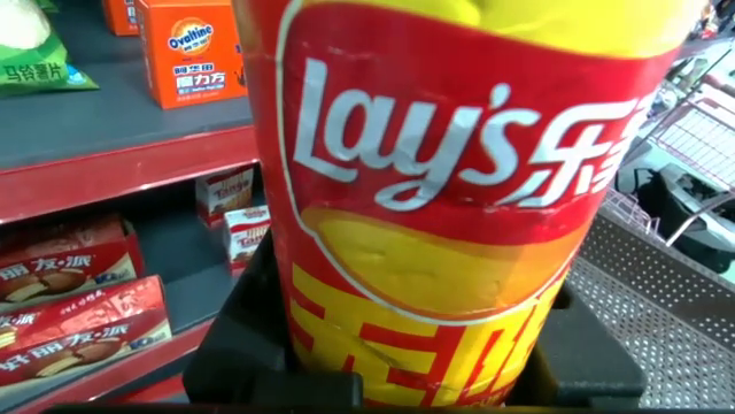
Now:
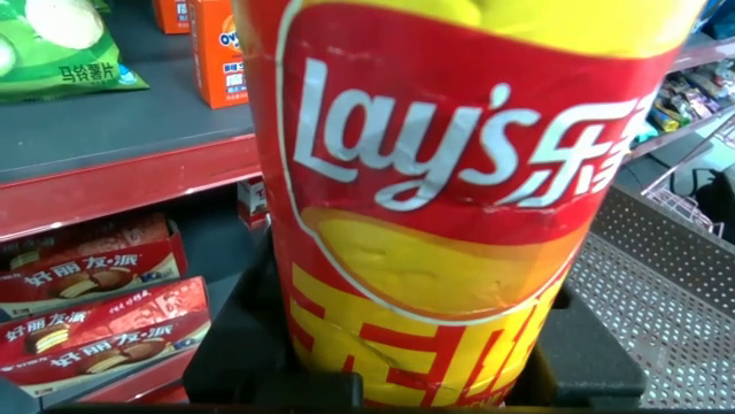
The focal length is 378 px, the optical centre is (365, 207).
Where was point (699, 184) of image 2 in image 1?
[640, 183]
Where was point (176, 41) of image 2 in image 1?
[126, 43]
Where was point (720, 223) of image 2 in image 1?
[657, 218]
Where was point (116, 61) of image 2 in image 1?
[64, 62]
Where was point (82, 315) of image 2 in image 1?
[30, 317]
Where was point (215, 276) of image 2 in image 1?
[173, 275]
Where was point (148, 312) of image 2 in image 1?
[102, 311]
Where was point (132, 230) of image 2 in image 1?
[85, 231]
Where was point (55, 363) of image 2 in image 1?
[2, 367]
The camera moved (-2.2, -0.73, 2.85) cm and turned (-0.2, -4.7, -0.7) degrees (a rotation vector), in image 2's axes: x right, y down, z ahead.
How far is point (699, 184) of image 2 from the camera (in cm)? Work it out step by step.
Match in image 1: (640, 183)
Lens distortion: small
Without the rotation = (640, 183) rotated by (0.2, 4.7, 0.7) degrees = (691, 184)
Disparity in x = 691 − 699 = -8 px, too small to triangulate
Depth by eye ≈ 192.8 cm
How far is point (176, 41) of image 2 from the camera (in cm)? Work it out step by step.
Match in image 1: (126, 43)
Lens distortion: small
Without the rotation = (126, 43) rotated by (0.2, 4.7, 0.7) degrees = (169, 46)
Disparity in x = 169 − 176 = -7 px, too small to triangulate
Depth by eye ≈ 42.1 cm
